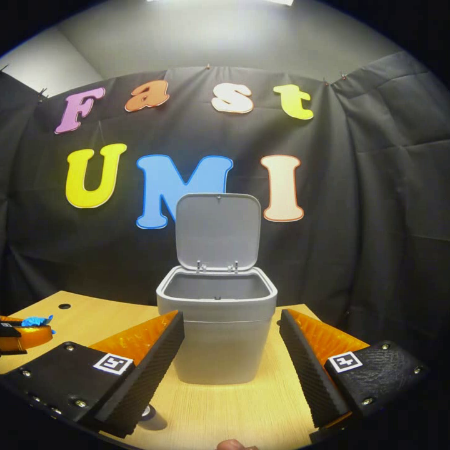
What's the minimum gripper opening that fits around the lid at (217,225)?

about 197 mm

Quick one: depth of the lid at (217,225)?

about 455 mm

